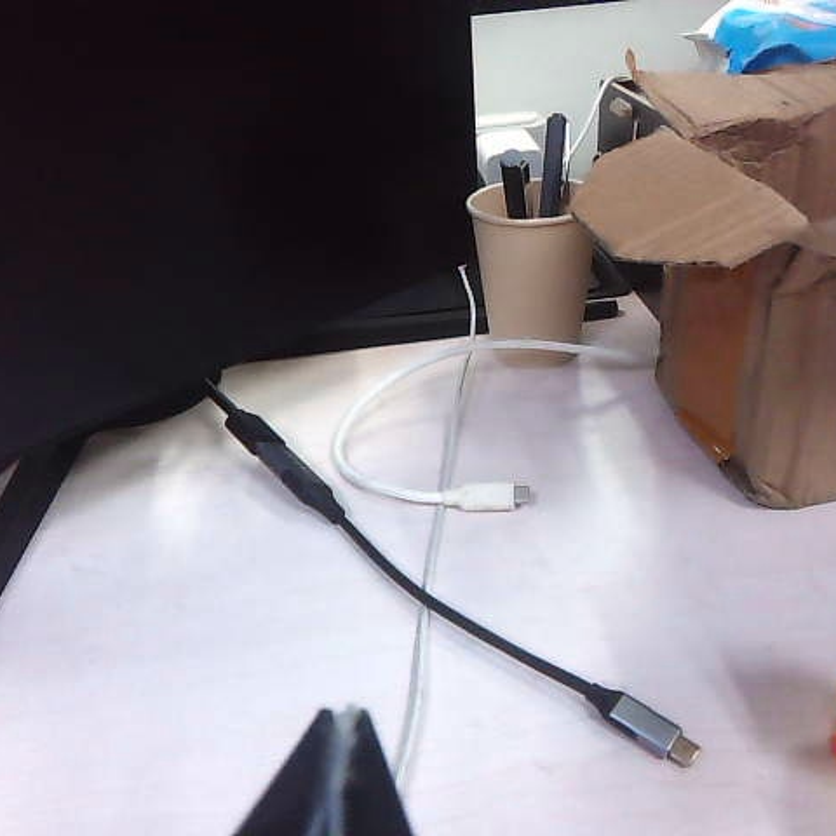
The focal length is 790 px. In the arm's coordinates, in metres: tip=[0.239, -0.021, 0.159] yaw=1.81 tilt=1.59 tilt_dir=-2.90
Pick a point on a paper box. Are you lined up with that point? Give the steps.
Paper box: pixel (789, 178)
Spot straight below the gripper: below the image
Error right in the image ≈ 0.173 m
Error up in the image ≈ 0.312 m
Image right, in the arm's axes = (cos(yaw), sin(yaw)) = (cos(1.81), sin(1.81)) = (-0.237, 0.972)
Image up, in the arm's axes = (-sin(yaw), cos(yaw)) = (-0.972, -0.237)
Move = error right × image right + error up × image up = 0.173 × (-0.237, 0.972) + 0.312 × (-0.972, -0.237) = (-0.344, 0.094) m
Target = tip + move = (0.239, -0.021) + (-0.344, 0.094) = (-0.105, 0.073) m
Length of the move = √((-0.344)² + 0.094²) = 0.357 m
Lined up (within 0.02 m)? 0.357 ≥ 0.02, so no
